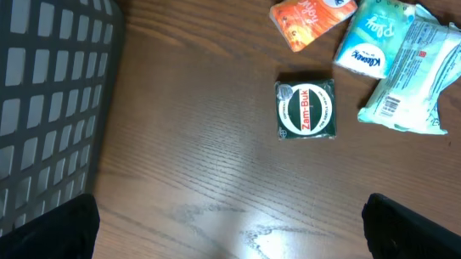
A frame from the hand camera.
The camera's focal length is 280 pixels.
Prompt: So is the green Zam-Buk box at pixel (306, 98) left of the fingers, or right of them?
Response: right

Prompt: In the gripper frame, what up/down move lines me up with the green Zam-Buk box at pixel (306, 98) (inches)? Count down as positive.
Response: 1.7

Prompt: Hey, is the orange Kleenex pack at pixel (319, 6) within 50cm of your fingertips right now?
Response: yes

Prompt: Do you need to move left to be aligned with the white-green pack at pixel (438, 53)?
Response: no

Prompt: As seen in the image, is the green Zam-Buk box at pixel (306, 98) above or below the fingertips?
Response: above

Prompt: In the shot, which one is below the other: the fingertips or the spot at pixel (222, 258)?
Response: the spot at pixel (222, 258)

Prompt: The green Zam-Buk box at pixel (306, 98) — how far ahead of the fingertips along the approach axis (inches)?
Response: 7.8

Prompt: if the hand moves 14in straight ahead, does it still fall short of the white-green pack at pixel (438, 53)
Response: no

